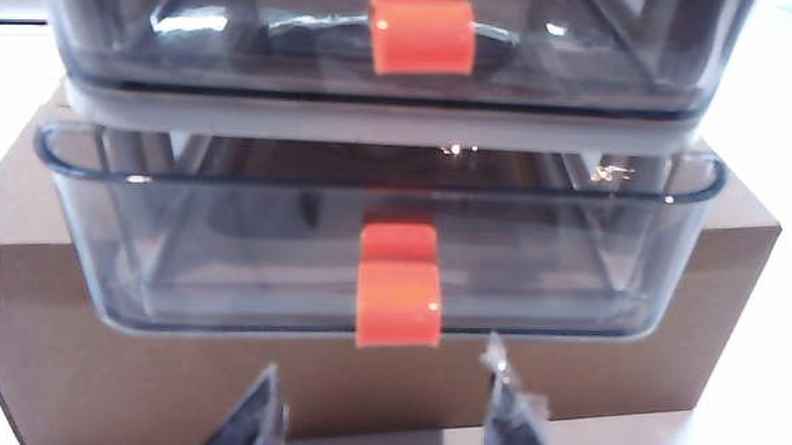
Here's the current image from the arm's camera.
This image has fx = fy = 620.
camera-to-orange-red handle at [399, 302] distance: 5 inches
